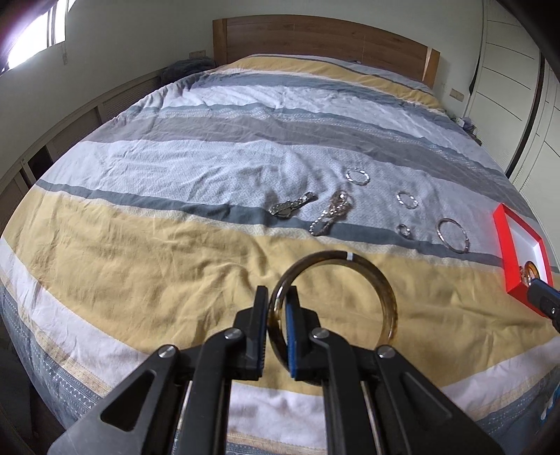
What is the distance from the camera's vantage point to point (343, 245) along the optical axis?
23.5 cm

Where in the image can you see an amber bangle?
(382, 291)

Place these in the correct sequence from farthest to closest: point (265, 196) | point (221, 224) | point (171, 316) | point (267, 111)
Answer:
point (267, 111) → point (265, 196) → point (221, 224) → point (171, 316)

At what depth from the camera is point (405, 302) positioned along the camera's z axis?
0.188 metres

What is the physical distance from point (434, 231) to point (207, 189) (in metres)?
0.342

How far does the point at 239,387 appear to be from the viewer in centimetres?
14.2

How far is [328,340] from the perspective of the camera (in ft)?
0.243

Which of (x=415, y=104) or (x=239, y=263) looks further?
(x=415, y=104)

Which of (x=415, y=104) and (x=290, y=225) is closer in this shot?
(x=290, y=225)

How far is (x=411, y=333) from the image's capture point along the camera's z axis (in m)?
0.163

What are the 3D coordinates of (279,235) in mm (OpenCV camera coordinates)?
(3, -1, 242)

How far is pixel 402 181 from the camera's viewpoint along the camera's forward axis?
1.076 ft

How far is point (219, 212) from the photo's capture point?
0.262 m

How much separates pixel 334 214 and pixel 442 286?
0.559ft

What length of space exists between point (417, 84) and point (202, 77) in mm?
1462

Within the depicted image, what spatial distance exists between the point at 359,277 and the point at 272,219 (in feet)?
0.396

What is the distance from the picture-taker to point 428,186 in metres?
0.325

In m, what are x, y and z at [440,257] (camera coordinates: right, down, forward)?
(0.224, 0.029, 0.231)
